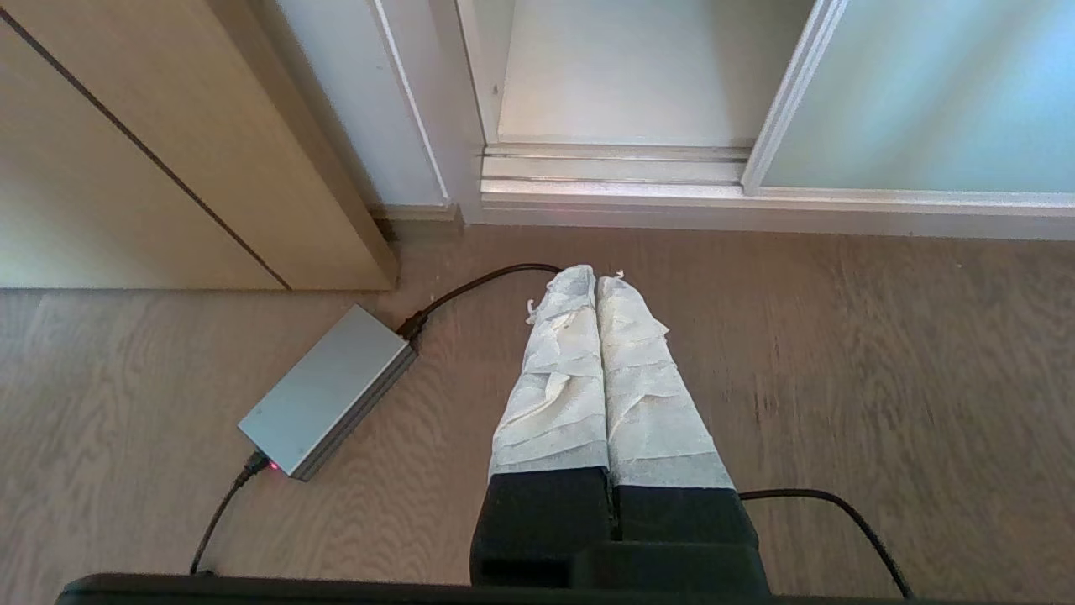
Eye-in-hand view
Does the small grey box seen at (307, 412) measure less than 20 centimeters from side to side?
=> Yep.
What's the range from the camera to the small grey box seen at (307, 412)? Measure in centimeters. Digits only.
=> 68
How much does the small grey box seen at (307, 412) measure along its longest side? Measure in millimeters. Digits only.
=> 208
